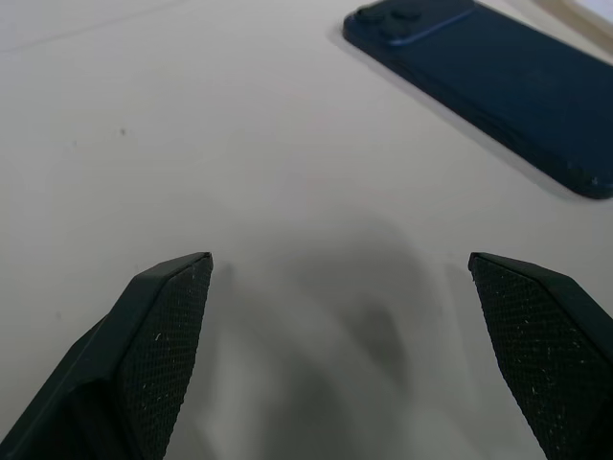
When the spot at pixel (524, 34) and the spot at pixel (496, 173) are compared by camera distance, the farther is the spot at pixel (524, 34).
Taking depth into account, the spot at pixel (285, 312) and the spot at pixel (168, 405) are 5 centimetres apart.
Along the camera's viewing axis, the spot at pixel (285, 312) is 12 centimetres out.
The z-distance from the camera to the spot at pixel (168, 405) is 7 centimetres.
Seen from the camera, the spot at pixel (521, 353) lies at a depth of 8 centimetres.
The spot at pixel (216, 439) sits 10 centimetres from the camera.
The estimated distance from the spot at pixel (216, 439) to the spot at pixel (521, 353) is 8 centimetres.
